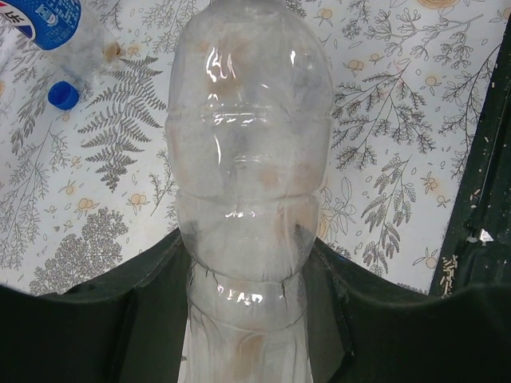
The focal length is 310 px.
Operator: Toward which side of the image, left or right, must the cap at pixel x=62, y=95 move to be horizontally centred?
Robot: right
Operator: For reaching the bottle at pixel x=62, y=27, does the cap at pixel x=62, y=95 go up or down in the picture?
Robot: up
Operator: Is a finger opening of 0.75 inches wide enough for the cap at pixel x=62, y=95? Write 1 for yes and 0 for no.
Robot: 0
